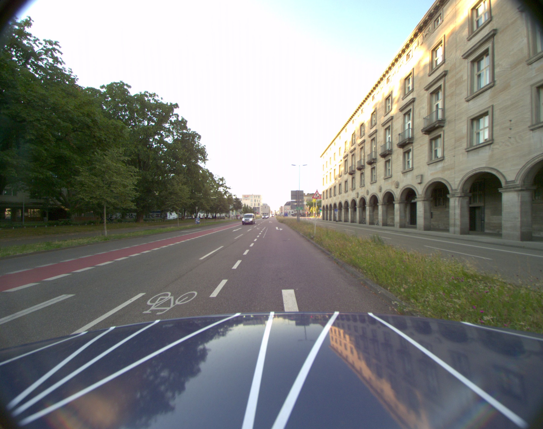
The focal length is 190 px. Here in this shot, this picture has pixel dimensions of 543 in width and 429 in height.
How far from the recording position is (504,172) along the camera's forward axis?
478 inches

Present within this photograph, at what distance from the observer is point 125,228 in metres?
21.4

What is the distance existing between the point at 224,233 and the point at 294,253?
1114cm

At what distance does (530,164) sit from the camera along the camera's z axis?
427 inches

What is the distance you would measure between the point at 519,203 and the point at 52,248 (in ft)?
87.6

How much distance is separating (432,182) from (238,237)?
60.2ft

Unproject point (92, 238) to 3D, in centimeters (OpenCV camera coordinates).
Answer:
(-1343, 164, 1421)

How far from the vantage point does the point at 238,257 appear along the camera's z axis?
25.3ft

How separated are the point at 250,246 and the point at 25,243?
14.1 metres

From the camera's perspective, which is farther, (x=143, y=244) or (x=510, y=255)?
(x=143, y=244)

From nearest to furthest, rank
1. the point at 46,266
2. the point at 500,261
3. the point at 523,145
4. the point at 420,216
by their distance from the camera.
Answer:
the point at 46,266 → the point at 500,261 → the point at 523,145 → the point at 420,216

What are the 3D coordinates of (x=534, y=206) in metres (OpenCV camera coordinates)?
(18.28, -0.69, 13.30)

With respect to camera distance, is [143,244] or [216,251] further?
[143,244]

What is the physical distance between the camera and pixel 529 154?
10.9 meters

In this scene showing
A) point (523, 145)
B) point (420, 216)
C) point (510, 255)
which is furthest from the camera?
point (420, 216)

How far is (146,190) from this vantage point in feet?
85.8

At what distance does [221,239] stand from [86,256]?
22.4ft

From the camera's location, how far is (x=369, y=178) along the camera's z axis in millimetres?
29625

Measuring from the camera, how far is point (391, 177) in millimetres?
23776

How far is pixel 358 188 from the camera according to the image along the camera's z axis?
33.2m

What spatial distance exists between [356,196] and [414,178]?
543 inches

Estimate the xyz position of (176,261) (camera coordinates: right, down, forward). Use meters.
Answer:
(-3.64, 1.71, 7.21)

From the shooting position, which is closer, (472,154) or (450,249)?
(450,249)
